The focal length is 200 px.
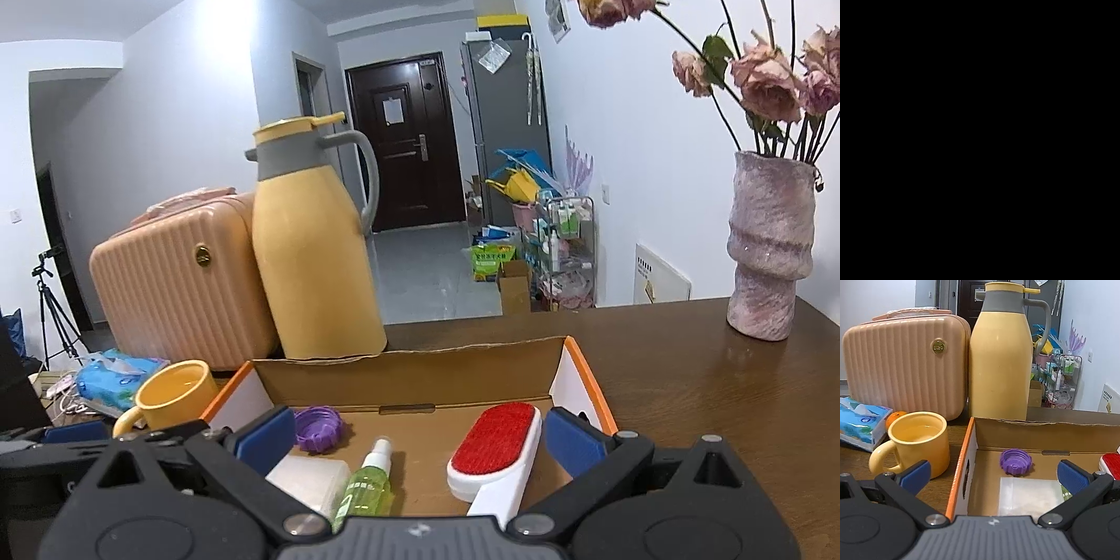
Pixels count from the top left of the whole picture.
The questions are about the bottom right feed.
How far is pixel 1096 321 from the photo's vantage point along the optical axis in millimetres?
1369

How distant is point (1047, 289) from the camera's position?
224.8cm

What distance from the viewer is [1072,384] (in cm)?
188.9

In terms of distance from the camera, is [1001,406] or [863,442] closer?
[863,442]

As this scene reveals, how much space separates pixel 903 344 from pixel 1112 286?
1568mm

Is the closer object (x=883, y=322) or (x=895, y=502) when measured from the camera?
(x=895, y=502)

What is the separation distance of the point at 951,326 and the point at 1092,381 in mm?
1574

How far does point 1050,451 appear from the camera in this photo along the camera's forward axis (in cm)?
35.8

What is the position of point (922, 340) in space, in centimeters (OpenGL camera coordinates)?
(-11.3, 15.1, -35.2)

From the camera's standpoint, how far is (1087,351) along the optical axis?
161.2 centimetres

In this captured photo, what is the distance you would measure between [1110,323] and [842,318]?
3.462 m

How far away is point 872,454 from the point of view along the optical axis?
25.3cm

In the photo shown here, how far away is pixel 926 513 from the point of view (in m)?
0.065

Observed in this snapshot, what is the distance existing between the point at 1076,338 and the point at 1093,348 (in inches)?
19.32

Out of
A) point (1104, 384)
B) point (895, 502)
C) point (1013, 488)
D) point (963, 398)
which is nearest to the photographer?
point (895, 502)

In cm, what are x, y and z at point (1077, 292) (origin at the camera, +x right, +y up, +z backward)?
(108.2, 144.0, -171.0)

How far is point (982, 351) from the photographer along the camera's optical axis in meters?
0.367
